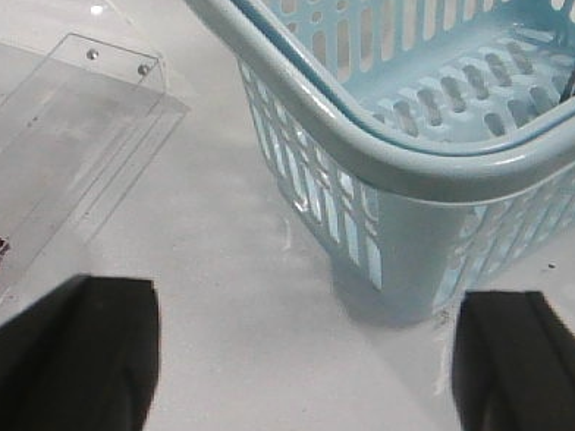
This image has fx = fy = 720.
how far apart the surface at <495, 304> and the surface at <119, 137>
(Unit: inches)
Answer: 17.5 inches
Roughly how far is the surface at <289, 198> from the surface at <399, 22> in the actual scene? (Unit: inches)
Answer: 5.7 inches
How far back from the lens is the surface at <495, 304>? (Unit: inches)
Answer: 4.2 inches
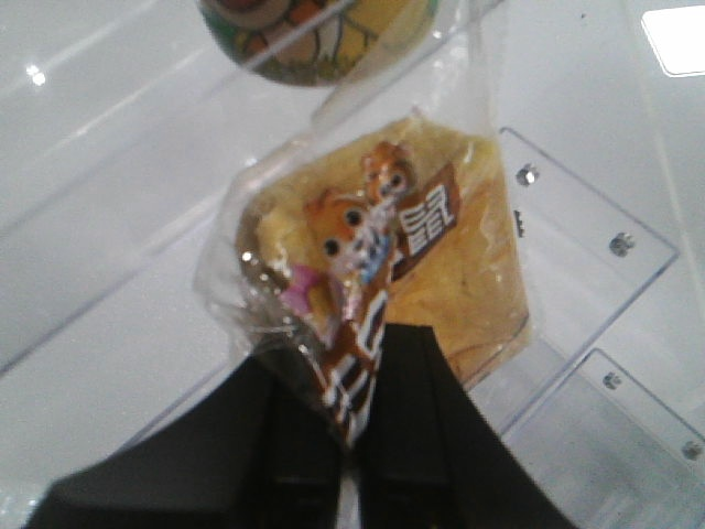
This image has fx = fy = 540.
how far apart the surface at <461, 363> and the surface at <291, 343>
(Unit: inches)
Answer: 3.3 inches
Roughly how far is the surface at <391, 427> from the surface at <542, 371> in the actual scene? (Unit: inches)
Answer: 9.6 inches
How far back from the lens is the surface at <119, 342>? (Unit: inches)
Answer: 12.8 inches
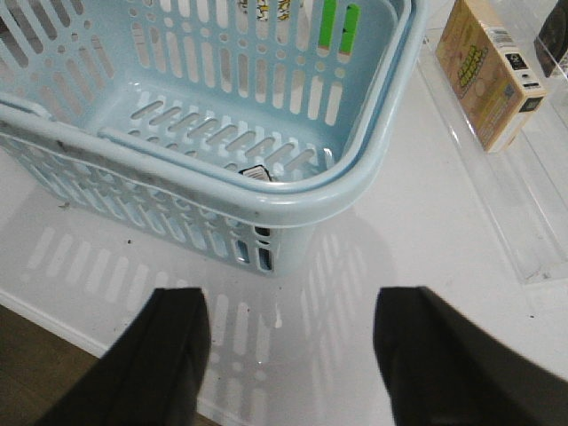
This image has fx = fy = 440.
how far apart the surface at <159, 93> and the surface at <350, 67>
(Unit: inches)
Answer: 8.7 inches
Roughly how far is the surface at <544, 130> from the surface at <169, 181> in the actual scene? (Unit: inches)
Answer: 17.4 inches
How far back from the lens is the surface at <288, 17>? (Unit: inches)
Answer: 14.4 inches
